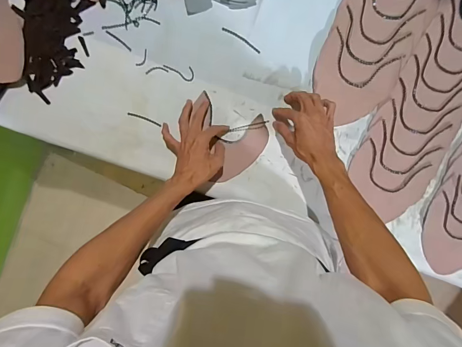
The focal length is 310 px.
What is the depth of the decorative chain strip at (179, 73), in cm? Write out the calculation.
Opposite edges: (163, 67), (191, 68)
Actual size ≈ 5.7 cm
Size in pixels = √((191 - 163)² + (68 - 67)²) = 28 px
Distance from the camera = focal length × actual size / size in pixels = 310 × 5.7 / 28 = 63.1 cm
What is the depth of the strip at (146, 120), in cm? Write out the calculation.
Opposite edges: (127, 112), (161, 125)
Actual size ≈ 7.4 cm
Size in pixels = √((161 - 127)² + (125 - 112)²) = 36 px
Distance from the camera = focal length × actual size / size in pixels = 310 × 7.4 / 36 = 63.7 cm
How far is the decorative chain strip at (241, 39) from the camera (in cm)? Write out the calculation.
Opposite edges: (222, 27), (260, 52)
Actual size ≈ 9.0 cm
Size in pixels = √((260 - 222)² + (52 - 27)²) = 45 px
Distance from the camera = focal length × actual size / size in pixels = 310 × 9.0 / 45 = 62.0 cm
